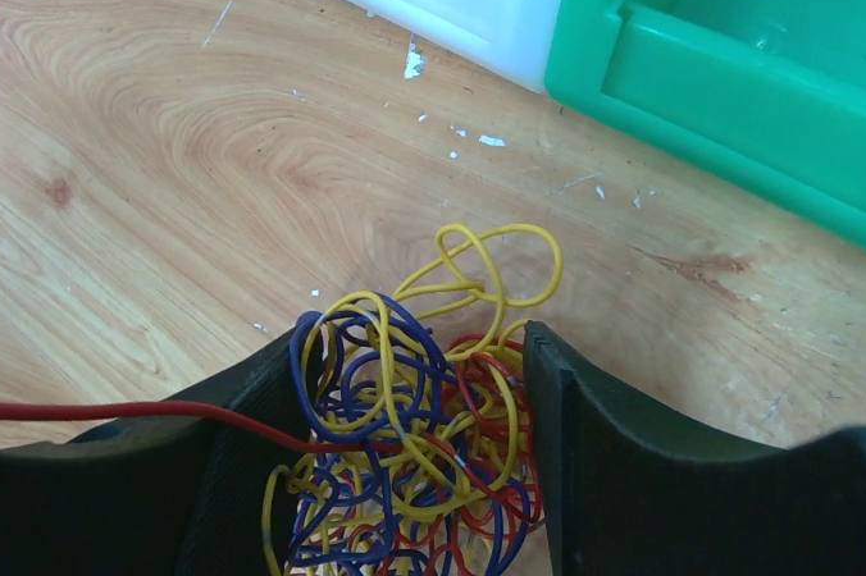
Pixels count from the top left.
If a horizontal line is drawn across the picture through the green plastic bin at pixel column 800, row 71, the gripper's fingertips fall below it.
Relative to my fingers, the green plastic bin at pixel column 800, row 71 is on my right.
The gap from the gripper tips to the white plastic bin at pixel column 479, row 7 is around 8.8 centimeters.
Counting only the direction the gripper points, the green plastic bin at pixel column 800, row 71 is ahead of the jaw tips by 1.8 centimeters.
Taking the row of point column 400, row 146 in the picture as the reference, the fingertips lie below it.
